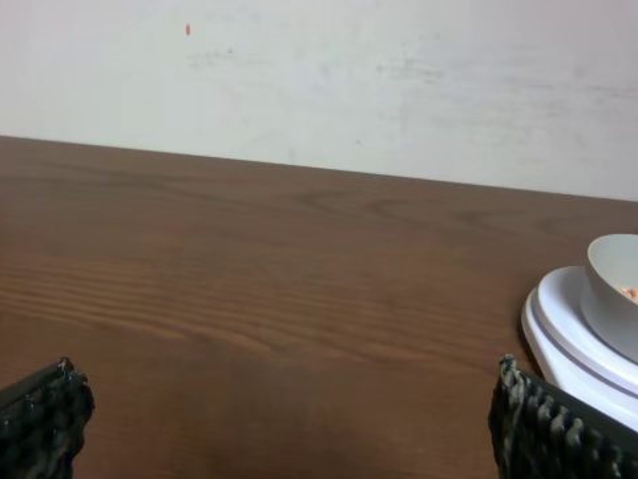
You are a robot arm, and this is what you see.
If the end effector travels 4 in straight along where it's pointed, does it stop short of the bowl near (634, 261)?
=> Yes.
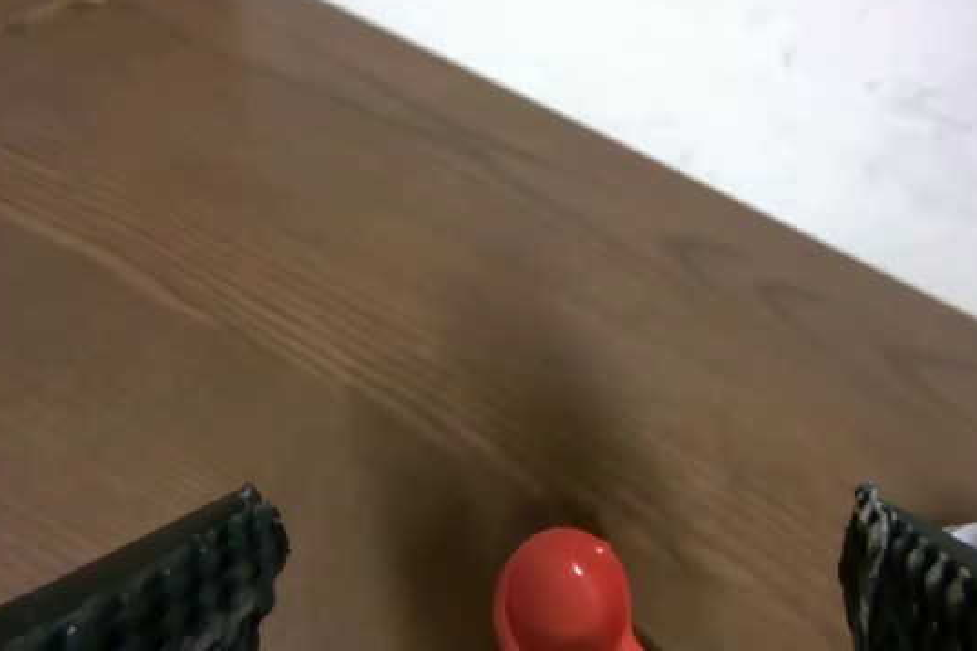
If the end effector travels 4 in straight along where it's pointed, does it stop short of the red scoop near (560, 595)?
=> Yes.
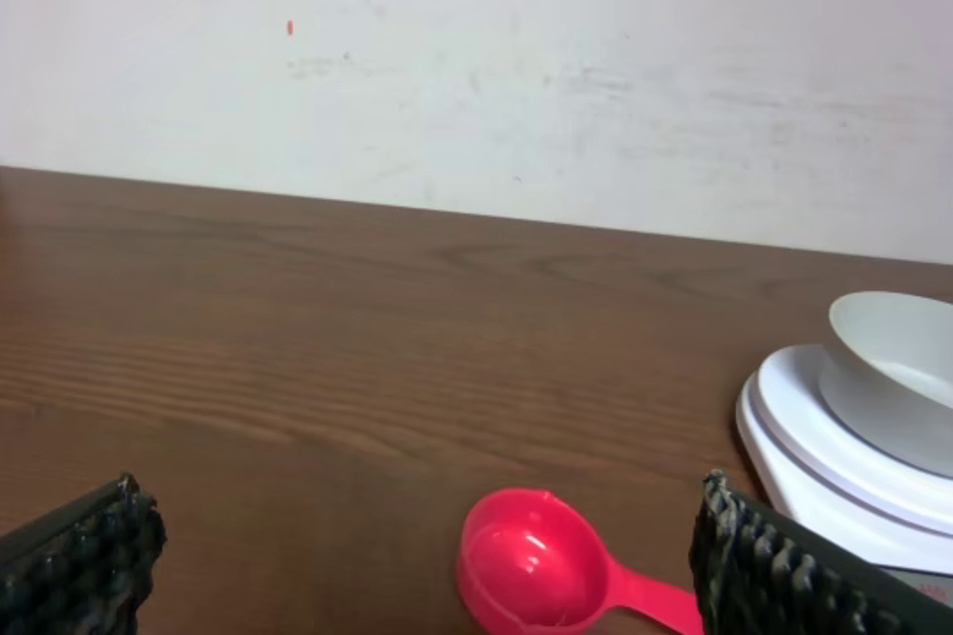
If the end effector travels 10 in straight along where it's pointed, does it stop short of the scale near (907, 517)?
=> No.
